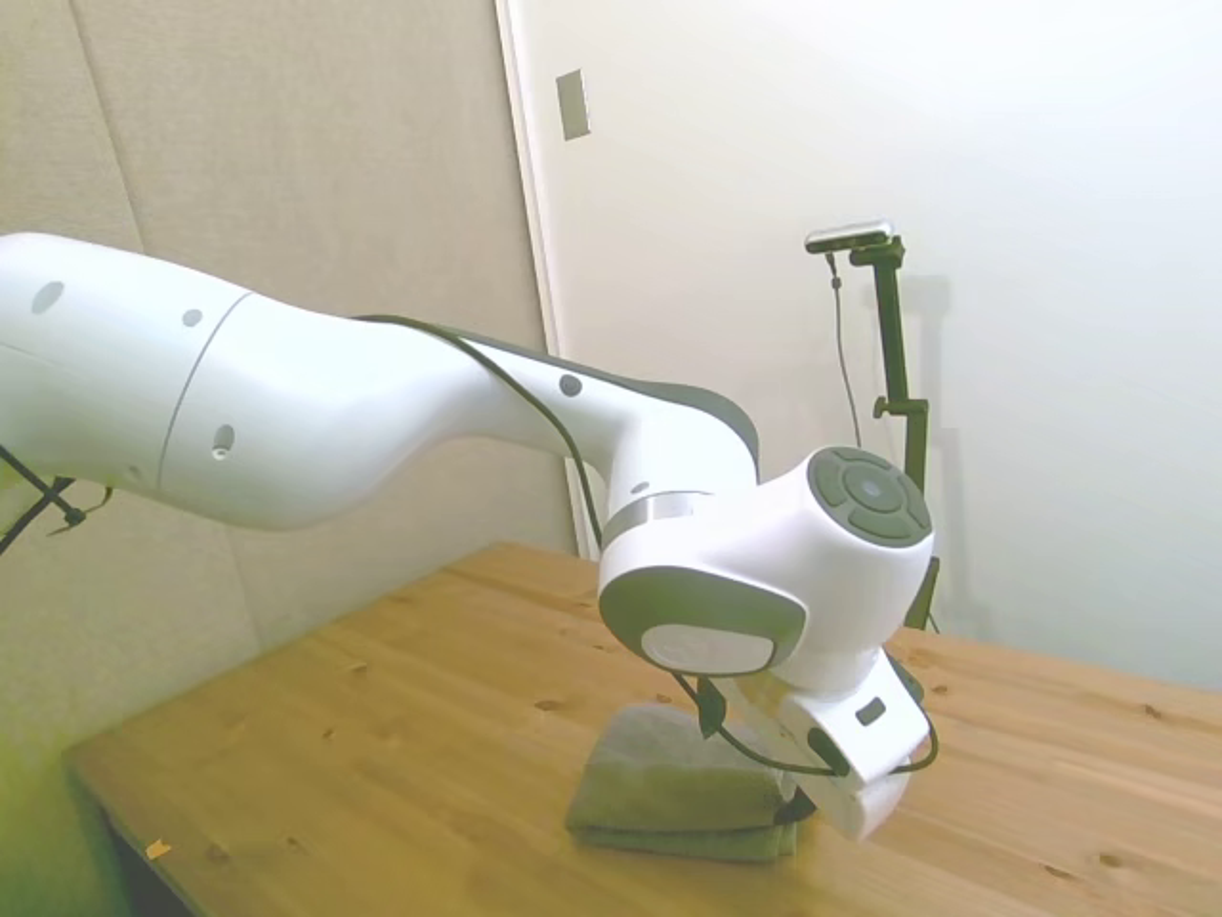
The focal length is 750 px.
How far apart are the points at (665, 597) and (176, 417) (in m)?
0.24
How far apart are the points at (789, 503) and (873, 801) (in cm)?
20.9
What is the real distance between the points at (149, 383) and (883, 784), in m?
0.45
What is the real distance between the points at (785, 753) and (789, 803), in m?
0.07
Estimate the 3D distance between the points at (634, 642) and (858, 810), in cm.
19.7
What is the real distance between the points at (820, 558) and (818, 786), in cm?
21.9
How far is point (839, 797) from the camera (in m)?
0.49
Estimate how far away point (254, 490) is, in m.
0.32
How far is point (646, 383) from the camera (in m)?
0.48
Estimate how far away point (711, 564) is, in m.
0.38
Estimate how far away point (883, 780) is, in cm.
45.6
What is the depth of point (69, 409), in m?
0.31
